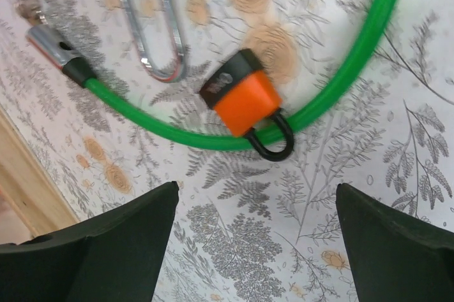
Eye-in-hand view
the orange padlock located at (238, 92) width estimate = 4 centimetres.
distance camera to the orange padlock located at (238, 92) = 17 centimetres.
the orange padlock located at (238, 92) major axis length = 7 centimetres.
